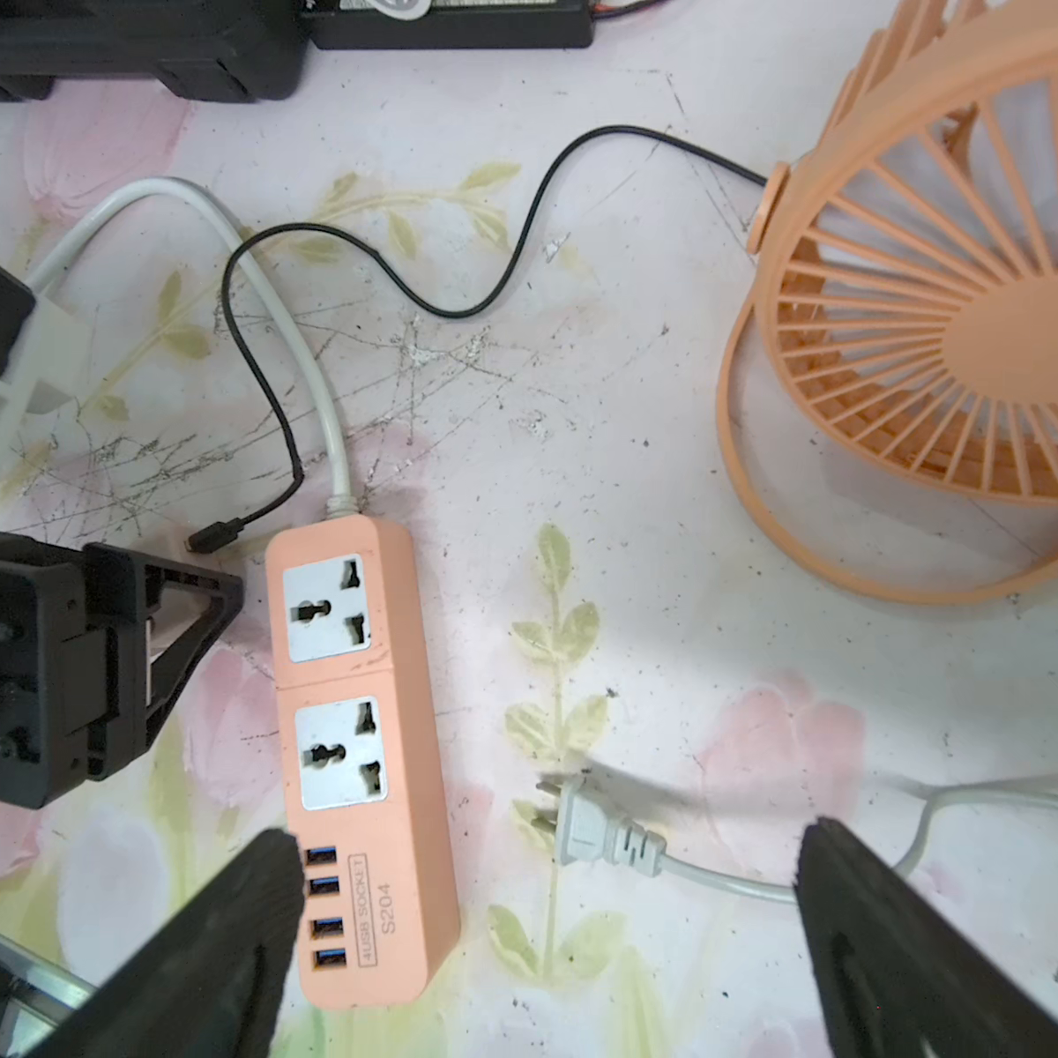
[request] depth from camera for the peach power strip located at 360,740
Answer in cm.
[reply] From where the picture was taken, the peach power strip located at 360,740 is about 21.6 centimetres away.
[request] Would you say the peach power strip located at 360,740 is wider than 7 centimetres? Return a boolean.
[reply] False
